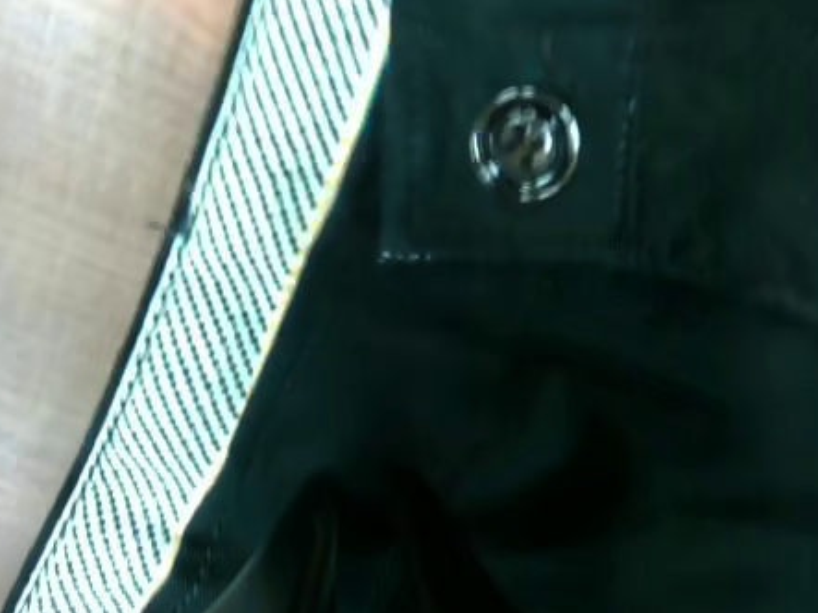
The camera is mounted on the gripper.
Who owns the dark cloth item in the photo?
Can't tell from the photo
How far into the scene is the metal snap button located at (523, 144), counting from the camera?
approx. 9.0 centimeters
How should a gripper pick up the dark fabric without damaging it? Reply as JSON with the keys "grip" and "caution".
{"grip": "pinch a fold of the cloth gently and lift slowly", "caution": "avoid pulling on the metal fastener or the stitching"}
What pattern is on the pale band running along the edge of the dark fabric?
Dark diagonal stripes
